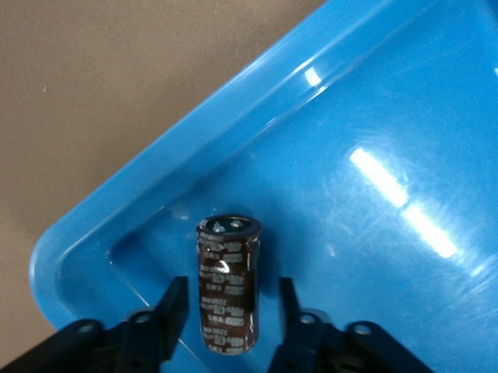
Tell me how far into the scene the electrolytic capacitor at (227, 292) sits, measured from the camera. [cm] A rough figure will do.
around 13 centimeters
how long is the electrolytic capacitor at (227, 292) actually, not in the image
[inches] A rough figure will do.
around 3 inches
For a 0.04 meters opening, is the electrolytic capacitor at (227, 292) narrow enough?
yes
